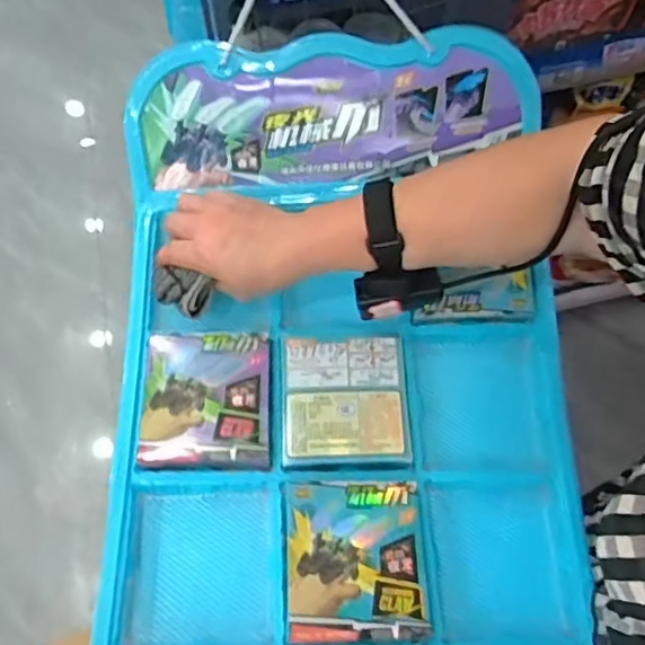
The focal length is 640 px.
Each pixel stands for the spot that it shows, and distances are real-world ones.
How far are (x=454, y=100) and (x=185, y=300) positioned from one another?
30.5 cm

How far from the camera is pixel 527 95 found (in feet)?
1.90

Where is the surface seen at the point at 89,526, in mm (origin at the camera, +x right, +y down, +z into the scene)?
(-561, 490, 1542)

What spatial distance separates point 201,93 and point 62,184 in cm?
143.9

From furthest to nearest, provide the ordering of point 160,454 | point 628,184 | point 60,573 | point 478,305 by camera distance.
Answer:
point 60,573, point 478,305, point 160,454, point 628,184

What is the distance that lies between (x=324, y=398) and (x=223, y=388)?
0.08 meters

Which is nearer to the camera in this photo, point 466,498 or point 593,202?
point 593,202

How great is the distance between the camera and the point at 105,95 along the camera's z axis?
6.908 feet

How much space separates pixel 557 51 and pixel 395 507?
0.67 m

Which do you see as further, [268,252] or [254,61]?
[254,61]

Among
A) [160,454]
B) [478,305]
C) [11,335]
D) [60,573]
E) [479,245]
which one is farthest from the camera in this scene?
[11,335]

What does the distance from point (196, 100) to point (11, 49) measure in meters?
2.01

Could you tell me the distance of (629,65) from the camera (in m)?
0.90

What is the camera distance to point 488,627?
0.49 meters

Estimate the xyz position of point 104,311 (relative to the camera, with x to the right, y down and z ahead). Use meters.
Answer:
(-0.613, -0.030, 1.797)

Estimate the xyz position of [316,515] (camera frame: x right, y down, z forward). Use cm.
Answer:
(-0.5, 14.7, 48.7)

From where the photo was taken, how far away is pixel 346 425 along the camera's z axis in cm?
52.3

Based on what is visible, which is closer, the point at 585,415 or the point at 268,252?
the point at 268,252

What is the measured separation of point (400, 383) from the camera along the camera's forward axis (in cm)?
54.2

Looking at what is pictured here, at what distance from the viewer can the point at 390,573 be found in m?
0.47

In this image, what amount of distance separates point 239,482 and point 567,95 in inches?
31.08

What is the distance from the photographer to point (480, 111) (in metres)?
0.59

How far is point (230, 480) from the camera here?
525mm
